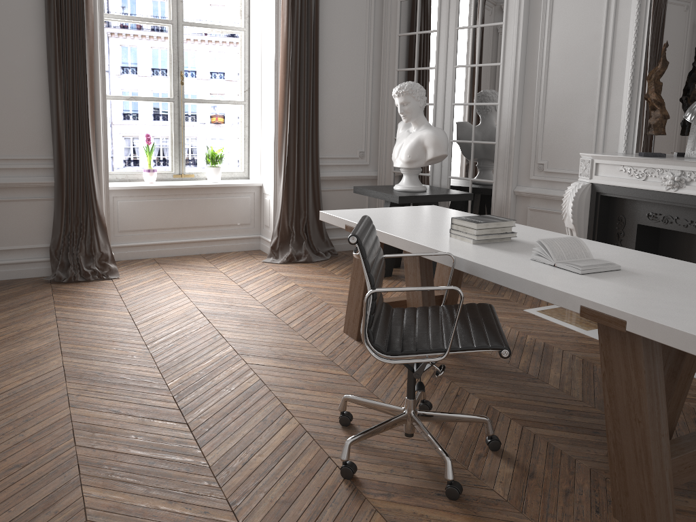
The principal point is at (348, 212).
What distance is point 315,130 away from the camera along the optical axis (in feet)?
18.9

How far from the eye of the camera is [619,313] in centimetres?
190

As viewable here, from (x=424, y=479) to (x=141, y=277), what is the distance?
134 inches

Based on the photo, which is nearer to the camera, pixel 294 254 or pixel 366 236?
pixel 366 236

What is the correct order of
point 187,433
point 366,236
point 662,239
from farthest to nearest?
point 662,239 → point 187,433 → point 366,236

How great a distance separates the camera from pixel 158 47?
845cm

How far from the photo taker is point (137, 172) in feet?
19.1

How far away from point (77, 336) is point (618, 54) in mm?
4177

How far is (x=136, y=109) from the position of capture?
8.45 m

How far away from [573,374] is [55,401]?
261 centimetres

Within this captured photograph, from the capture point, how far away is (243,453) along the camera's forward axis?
94.0 inches

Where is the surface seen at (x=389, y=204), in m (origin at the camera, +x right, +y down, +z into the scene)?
(0.36, -0.07, 5.11)

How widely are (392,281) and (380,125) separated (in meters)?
1.81

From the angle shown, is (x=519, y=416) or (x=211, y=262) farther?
(x=211, y=262)

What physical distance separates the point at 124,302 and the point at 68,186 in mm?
1207

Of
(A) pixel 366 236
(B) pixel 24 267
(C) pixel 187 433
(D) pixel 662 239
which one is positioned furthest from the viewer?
(B) pixel 24 267

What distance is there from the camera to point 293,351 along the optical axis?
11.4ft

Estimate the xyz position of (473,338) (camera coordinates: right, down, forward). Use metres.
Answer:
(0.46, 0.46, 2.19)

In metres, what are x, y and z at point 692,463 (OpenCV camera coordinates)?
(1.19, 0.87, 2.08)

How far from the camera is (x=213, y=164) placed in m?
5.94

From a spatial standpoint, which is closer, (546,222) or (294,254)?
(546,222)

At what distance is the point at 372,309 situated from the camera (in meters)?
2.14

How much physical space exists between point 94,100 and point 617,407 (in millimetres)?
4420
